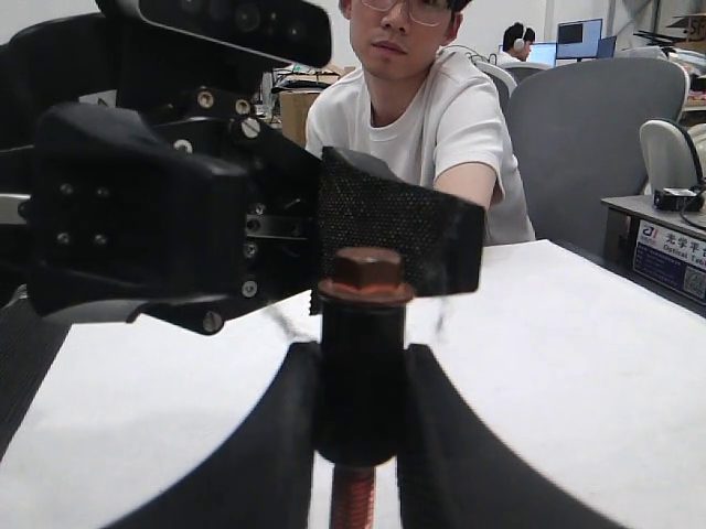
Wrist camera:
What's the spatial distance between the black sleeve located at [359, 374] and the copper bolt located at [366, 270], in m?
=> 0.019 m.
What distance is the black sleeve located at [359, 374] from the camera at, in m?
=> 0.098 m.
Let me know whether the copper bolt located at [366, 270] is farther from the camera than 0.2 m. Return a boolean.
=> False
the point at [579, 162] further than 1.6 m from cam
Return a boolean.
=> False
Not the pixel distance, the real one: how far is the point at [110, 478] from the point at [579, 162], in m?
=> 1.011 m.
Distance between the point at [678, 215] and the point at [313, 185] please
(in m)
=> 0.596 m.
